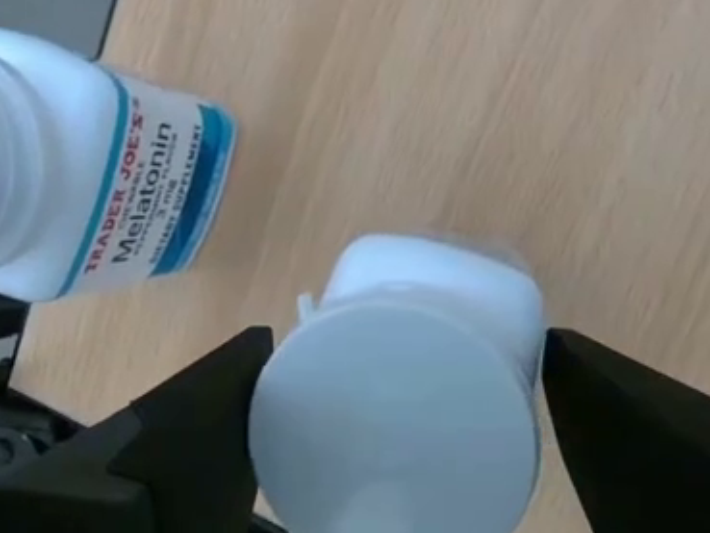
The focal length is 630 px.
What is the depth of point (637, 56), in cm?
14.5
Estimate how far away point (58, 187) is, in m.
0.111
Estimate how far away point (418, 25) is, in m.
0.156
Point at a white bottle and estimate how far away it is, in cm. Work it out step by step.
Pixel: (397, 433)
Edge pixels: (257, 381), (538, 438)
Size in the image = sqrt((538 - 257)^2 + (438 - 381)^2) = 287 px
Physical size ≈ 3.7 cm
Depth = focal length * physical size / size in the image = 630 * 3.7 / 287 = 8.1 cm
